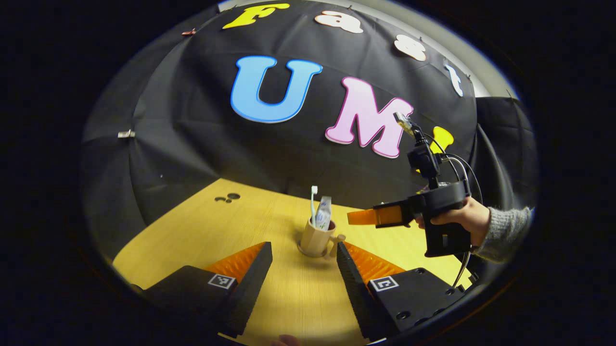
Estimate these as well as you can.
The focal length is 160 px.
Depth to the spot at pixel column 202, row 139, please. 52.7 cm
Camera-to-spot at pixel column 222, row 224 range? 39.2 cm
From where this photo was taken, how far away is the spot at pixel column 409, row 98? 49.6 cm
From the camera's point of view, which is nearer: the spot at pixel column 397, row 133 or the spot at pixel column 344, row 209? the spot at pixel column 397, row 133
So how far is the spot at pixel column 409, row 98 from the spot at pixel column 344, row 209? 68.5 cm
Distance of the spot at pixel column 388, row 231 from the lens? 55.1 cm
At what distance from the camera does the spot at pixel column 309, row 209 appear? 64.5 cm
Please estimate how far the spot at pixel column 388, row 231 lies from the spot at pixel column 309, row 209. 36.0 cm
